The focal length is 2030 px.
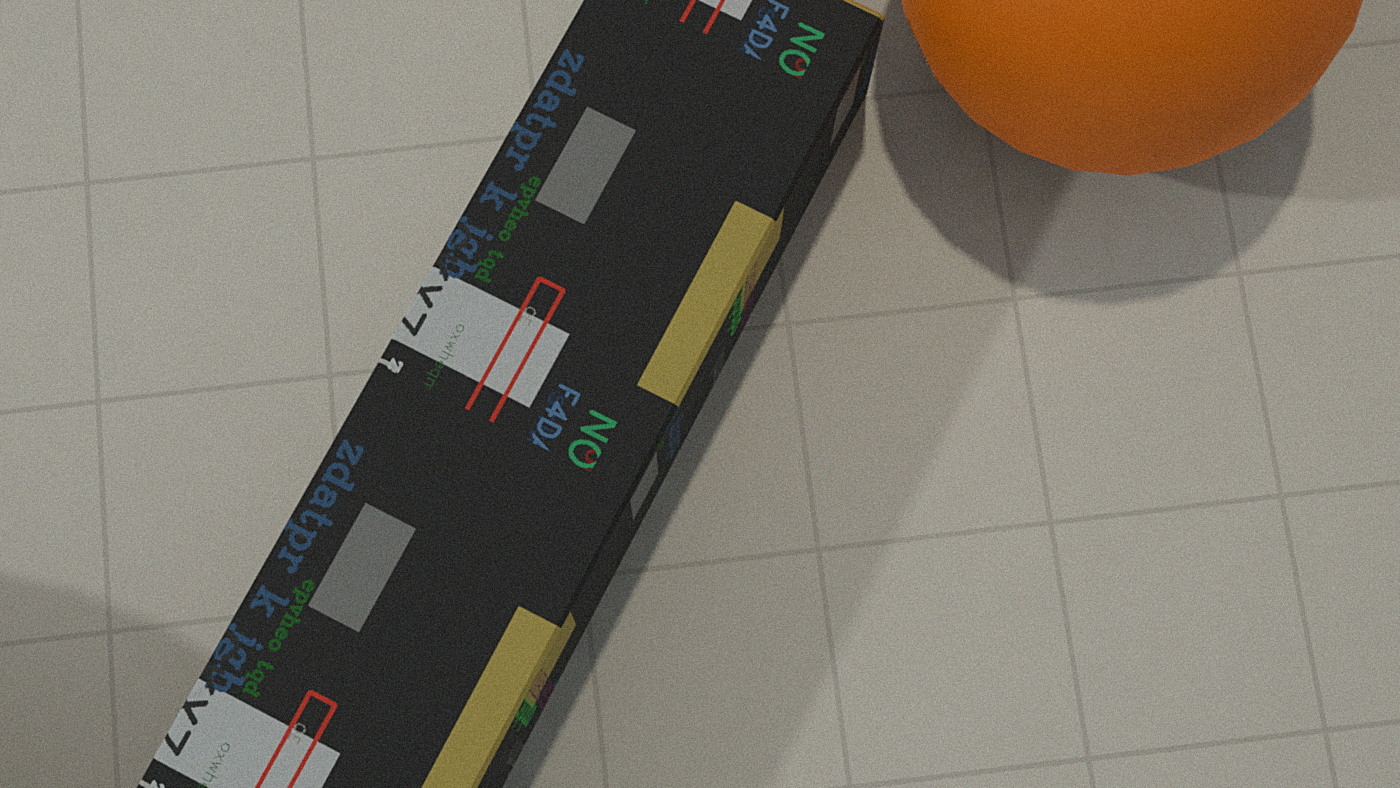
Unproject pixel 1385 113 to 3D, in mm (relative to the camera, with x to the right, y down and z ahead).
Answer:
(129, -53, 381)

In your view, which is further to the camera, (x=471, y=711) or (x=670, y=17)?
(x=670, y=17)

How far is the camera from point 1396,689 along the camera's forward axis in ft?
1.168

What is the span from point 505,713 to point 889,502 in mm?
85

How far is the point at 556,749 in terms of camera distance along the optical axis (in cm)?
35.2

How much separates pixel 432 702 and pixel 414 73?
0.127 metres

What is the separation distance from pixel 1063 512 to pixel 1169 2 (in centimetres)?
9.6

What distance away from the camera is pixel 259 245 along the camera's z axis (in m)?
0.373

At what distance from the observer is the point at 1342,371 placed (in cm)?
36.9

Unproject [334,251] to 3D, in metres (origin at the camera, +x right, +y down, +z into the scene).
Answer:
(-0.067, -0.026, 0.373)

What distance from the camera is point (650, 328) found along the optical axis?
332mm

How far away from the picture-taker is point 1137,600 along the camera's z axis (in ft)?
1.179

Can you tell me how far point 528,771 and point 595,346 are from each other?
0.253 ft

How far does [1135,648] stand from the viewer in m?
0.357

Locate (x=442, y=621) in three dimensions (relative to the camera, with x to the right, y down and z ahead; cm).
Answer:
(-4.1, 3.6, 32.0)

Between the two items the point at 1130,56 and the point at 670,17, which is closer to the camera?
the point at 1130,56

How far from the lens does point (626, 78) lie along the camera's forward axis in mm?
342

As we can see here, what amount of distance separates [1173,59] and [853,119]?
0.076m

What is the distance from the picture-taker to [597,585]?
34.1 centimetres

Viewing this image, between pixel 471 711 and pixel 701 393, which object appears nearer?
pixel 471 711

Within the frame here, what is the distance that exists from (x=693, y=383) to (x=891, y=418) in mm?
49
